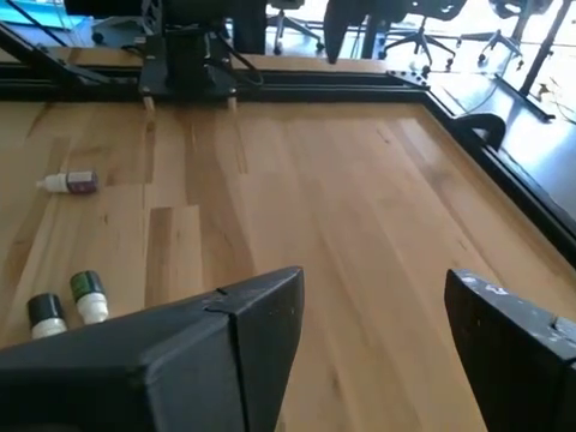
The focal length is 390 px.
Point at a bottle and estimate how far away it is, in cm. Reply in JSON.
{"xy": [78, 181], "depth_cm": 36.9}
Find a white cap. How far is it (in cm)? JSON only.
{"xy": [91, 304], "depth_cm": 27.7}
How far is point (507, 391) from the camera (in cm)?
7.5
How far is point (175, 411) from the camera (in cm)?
4.1
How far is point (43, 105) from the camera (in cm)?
47.9
